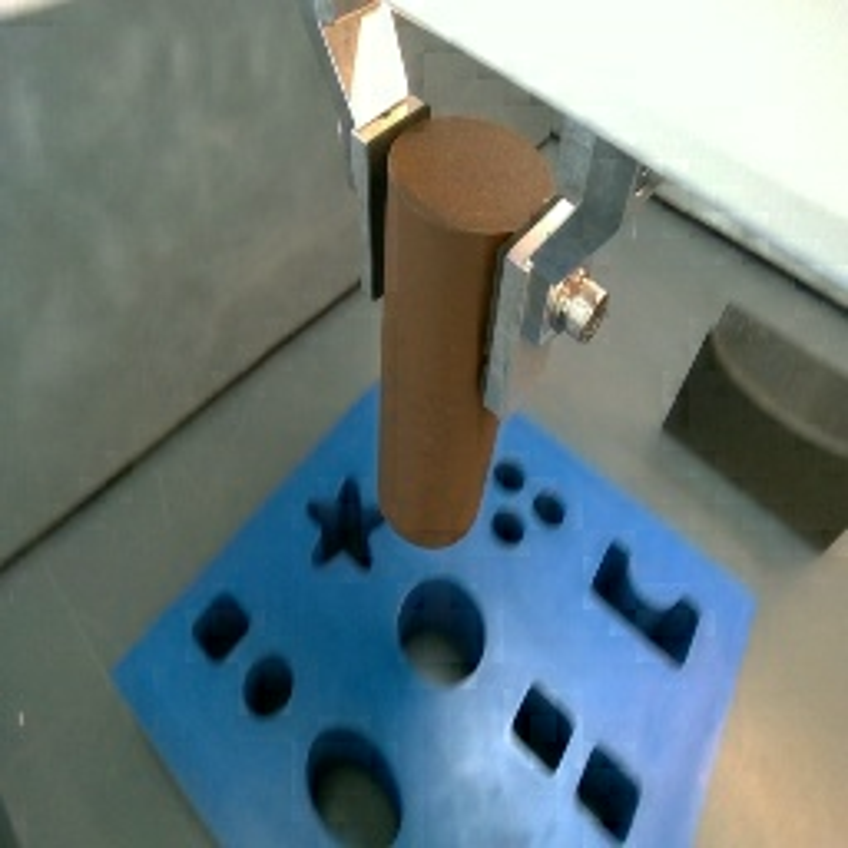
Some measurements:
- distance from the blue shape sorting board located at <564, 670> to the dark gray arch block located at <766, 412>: 20.5 centimetres
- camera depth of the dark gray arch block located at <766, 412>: 33.7 centimetres
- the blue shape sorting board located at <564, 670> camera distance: 24.8 centimetres
